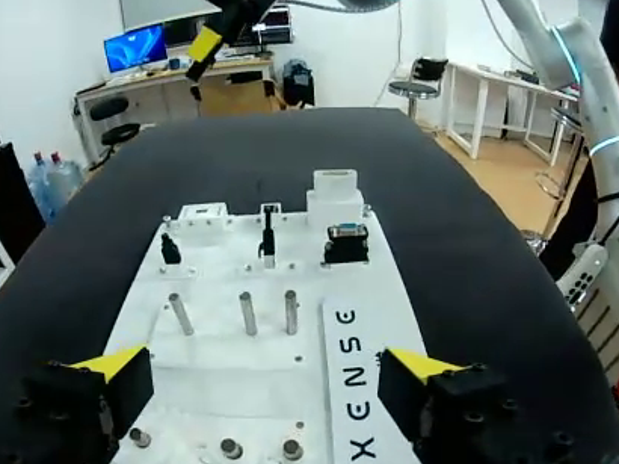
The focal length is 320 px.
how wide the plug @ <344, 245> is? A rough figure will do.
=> 4 cm
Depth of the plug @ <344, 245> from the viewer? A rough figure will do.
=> 27 cm
